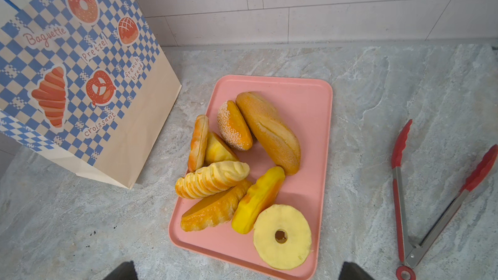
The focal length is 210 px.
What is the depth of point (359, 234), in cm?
34.2
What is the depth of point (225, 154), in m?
0.377
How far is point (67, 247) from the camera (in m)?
0.438
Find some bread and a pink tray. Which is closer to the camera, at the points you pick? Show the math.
Bread: pixel (278, 141), depth ~ 37.4 cm
Pink tray: pixel (301, 97), depth ~ 46.0 cm
Compare the depths: 37.4 < 46.0
Closer to the camera: bread
